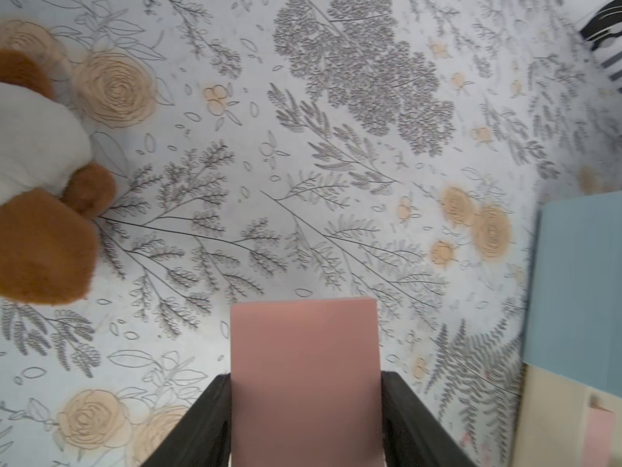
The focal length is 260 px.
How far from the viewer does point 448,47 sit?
0.722ft

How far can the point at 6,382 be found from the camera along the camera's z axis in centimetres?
11.5

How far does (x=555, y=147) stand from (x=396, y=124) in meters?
0.18

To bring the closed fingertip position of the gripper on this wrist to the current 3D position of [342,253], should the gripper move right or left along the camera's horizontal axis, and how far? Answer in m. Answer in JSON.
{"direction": "right", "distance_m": 0.024}

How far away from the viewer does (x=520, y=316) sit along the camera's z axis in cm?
23.0

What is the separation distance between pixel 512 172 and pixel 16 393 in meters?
0.35

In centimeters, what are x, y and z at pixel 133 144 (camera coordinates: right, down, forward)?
(-9.7, -4.5, 14.0)

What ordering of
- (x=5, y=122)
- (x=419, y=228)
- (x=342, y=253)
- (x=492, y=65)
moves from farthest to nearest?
1. (x=492, y=65)
2. (x=419, y=228)
3. (x=342, y=253)
4. (x=5, y=122)

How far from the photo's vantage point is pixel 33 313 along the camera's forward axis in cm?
11.9

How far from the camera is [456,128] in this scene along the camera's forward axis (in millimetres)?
218

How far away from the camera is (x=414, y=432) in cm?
6.6

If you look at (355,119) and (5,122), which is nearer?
(5,122)

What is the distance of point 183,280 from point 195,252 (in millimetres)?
15

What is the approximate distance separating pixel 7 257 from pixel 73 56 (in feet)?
0.33

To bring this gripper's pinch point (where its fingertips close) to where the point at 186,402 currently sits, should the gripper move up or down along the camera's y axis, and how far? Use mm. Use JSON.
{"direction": "down", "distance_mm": 35}

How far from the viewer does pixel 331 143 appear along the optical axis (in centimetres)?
18.0

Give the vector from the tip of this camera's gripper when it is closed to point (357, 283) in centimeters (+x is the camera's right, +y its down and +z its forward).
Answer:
(3.4, -1.9, 8.5)

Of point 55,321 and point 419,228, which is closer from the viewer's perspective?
point 55,321

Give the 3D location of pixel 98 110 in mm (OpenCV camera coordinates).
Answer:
(-113, -61, 136)

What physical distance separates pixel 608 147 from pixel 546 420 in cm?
26.9

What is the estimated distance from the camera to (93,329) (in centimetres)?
12.7

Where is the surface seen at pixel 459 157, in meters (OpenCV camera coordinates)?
(0.119, -0.057, 0.217)

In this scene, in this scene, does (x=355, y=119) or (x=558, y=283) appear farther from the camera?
(x=558, y=283)

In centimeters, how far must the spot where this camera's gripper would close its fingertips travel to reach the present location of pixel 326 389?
1.3

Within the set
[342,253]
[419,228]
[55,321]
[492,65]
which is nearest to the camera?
[55,321]

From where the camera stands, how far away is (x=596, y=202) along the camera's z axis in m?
0.20

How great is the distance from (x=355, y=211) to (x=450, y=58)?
0.495 ft
